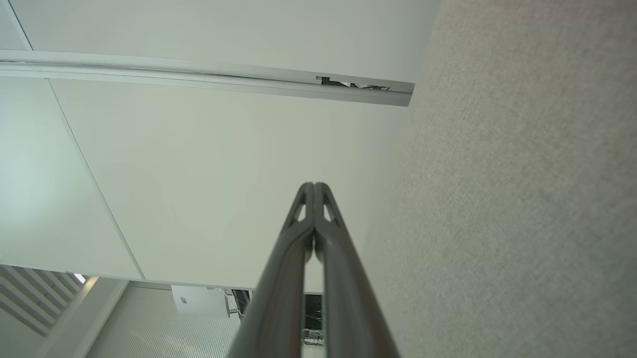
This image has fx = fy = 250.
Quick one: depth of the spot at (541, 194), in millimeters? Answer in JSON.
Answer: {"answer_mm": 138}
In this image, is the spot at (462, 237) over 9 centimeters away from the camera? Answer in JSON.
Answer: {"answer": true}
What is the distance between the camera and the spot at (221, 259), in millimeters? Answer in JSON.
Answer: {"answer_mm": 1107}
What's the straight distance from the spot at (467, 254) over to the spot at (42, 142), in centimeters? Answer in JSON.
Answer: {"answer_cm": 117.5}
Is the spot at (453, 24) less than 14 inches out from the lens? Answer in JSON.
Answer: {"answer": true}
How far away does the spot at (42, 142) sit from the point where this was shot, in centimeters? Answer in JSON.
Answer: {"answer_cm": 75.5}
